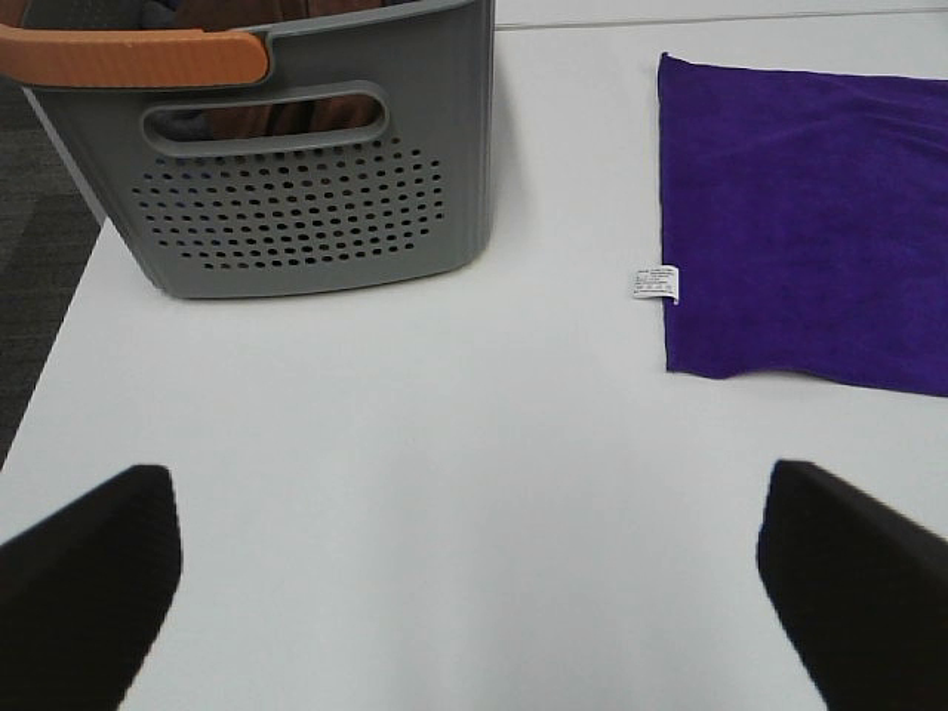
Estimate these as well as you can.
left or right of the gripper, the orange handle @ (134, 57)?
The answer is left.
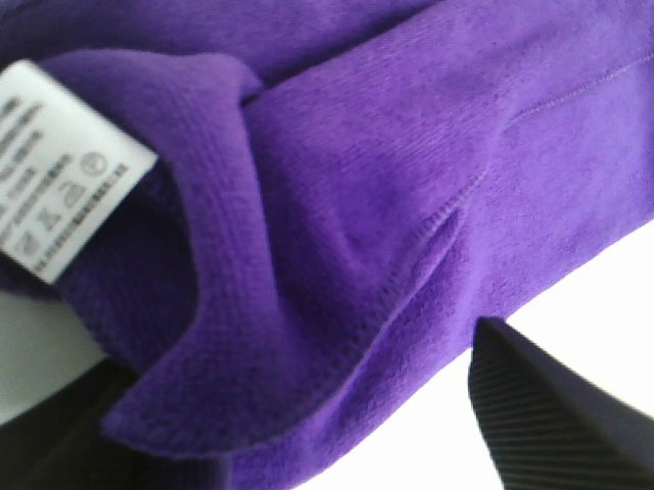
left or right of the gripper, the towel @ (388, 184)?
The answer is right.
